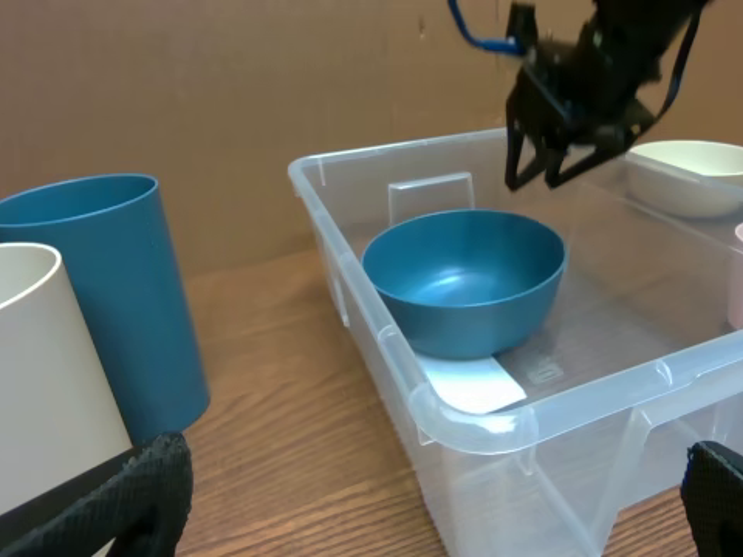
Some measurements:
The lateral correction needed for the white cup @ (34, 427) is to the left.
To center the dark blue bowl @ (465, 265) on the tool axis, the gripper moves 0.02 m right and 0.13 m down.
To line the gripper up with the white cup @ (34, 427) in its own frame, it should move 0.17 m left and 0.07 m down.
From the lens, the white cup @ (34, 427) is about 0.21 m away.
